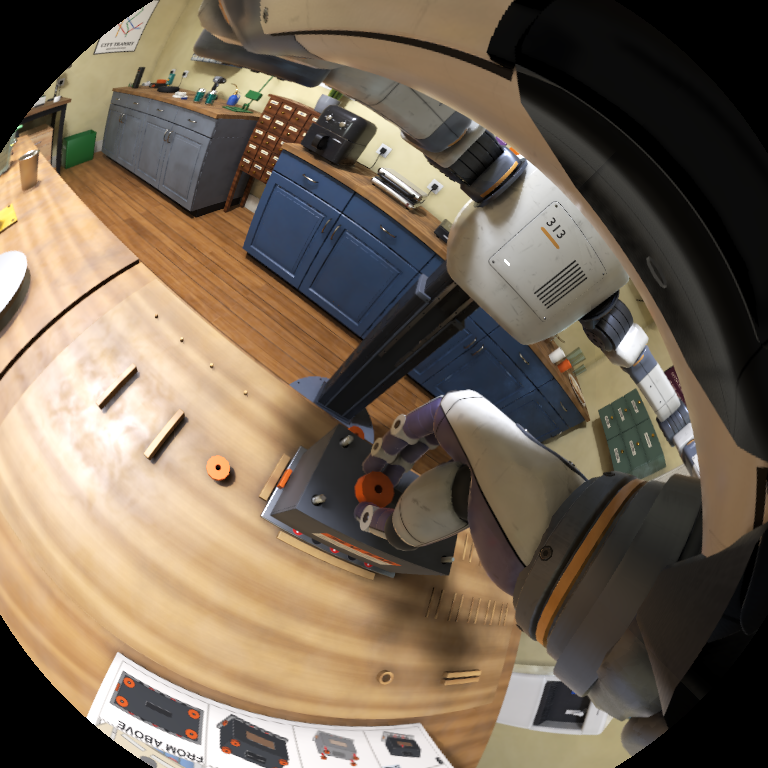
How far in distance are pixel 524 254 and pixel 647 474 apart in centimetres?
164.2

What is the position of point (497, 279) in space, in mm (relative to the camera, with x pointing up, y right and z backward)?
(169, 183, -388)

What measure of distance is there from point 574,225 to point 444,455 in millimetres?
1648

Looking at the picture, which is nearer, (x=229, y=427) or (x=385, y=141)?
(x=229, y=427)

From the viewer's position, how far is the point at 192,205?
1.32 m

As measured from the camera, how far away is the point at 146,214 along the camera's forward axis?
3.848 ft

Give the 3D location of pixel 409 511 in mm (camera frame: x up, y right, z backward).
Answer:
(-52, 10, -100)

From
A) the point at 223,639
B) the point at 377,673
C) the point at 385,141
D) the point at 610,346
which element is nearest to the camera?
the point at 223,639

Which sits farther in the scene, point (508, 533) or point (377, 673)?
point (377, 673)

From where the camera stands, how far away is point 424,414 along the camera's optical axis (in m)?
0.15

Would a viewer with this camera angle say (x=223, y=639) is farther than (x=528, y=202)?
No

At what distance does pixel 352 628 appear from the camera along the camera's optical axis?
23.2cm

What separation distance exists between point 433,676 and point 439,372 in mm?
1604

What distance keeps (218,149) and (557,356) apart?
2627 mm

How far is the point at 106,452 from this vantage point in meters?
0.17

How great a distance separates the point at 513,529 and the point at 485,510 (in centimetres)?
1.2

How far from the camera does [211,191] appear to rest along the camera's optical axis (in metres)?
1.38

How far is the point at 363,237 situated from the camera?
1266mm

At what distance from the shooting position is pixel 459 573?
0.36 m

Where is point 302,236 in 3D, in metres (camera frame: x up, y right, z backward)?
(0.845, -0.467, -1.340)

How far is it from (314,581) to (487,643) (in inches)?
14.29

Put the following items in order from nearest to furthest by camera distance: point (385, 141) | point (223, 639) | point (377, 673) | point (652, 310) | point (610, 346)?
1. point (652, 310)
2. point (223, 639)
3. point (377, 673)
4. point (610, 346)
5. point (385, 141)

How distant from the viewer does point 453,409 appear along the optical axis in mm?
123
